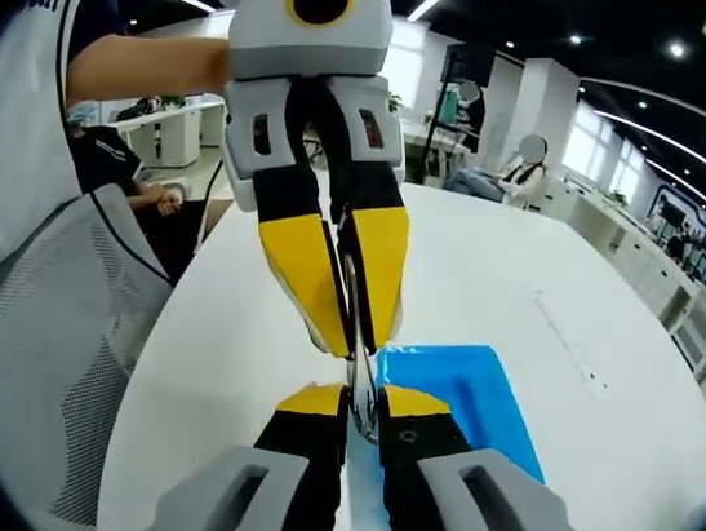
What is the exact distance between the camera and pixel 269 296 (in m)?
0.326

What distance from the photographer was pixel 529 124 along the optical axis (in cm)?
305.3

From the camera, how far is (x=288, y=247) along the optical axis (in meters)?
0.086

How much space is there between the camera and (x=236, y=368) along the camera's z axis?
237 millimetres

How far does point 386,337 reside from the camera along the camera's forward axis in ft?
0.281

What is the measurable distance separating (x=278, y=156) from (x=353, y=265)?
50 millimetres

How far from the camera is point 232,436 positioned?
18.1cm

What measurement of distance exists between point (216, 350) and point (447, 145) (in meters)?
2.267

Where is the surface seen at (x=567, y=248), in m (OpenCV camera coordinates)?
(0.666, -0.052, 0.659)

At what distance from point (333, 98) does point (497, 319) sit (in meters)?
0.364

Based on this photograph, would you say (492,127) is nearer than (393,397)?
No

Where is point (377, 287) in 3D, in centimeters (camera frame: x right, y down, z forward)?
(0.8, 0.7, 8.7)

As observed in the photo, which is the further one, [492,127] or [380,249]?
[492,127]

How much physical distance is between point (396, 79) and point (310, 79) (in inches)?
178.43

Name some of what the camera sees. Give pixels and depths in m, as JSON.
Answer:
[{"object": "tweezers", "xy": [358, 374], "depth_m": 0.090}, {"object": "blue container", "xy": [467, 401], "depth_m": 0.240}]

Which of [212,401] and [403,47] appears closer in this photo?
[212,401]

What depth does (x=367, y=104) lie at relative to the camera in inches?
4.45

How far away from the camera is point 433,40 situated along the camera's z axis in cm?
312.9
